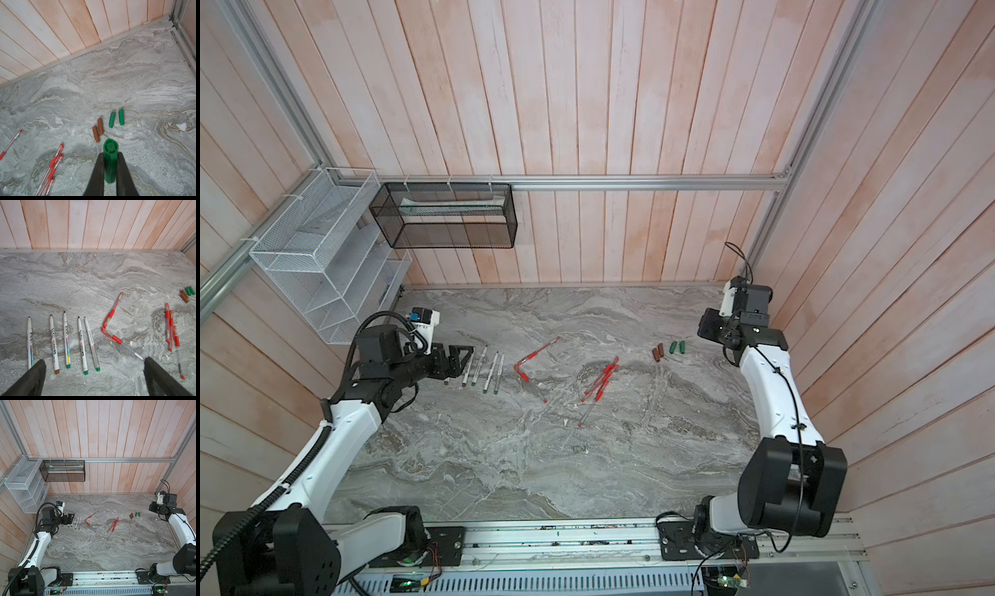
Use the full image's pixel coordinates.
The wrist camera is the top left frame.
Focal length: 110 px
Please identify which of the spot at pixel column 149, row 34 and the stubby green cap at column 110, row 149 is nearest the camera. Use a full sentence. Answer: From the camera's viewpoint, the closer of the spot at pixel column 149, row 34 and the stubby green cap at column 110, row 149 is the stubby green cap at column 110, row 149.
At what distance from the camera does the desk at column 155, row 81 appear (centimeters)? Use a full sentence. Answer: The desk at column 155, row 81 appears at a camera distance of 29.6 centimeters.
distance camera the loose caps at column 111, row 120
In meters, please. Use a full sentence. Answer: The z-distance from the camera to the loose caps at column 111, row 120 is 0.303 meters.
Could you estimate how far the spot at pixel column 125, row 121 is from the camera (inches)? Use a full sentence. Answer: The z-distance from the camera to the spot at pixel column 125, row 121 is 11.7 inches.
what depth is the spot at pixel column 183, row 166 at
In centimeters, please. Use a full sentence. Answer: The spot at pixel column 183, row 166 sits 22.2 centimeters from the camera.
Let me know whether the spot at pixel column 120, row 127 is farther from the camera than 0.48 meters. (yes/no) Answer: no
